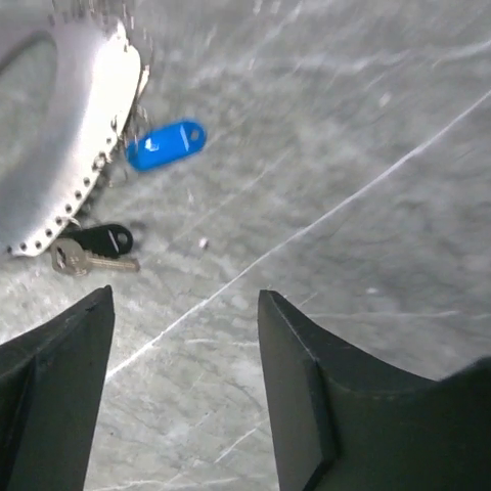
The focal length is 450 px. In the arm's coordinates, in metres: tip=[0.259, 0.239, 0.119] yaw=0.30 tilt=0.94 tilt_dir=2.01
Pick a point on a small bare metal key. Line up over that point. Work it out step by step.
Small bare metal key: at (93, 262)
Spot straight below the gripper: (229, 285)
Error right in the image ≈ -0.083 m
Error up in the image ≈ 0.014 m
Image right, in the arm's axes = (cos(yaw), sin(yaw)) = (cos(0.30), sin(0.30)) = (0.955, 0.296)
Image up, in the arm's axes = (-sin(yaw), cos(yaw)) = (-0.296, 0.955)
Move = error right × image right + error up × image up = -0.083 × (0.955, 0.296) + 0.014 × (-0.296, 0.955) = (-0.083, -0.011) m
Target = tip + move = (0.259, 0.239) + (-0.083, -0.011) = (0.176, 0.228) m
Length of the move = √((-0.083)² + (-0.011)²) = 0.084 m
Lined up before moving (within 0.02 m)? 0.084 ≥ 0.02, so no
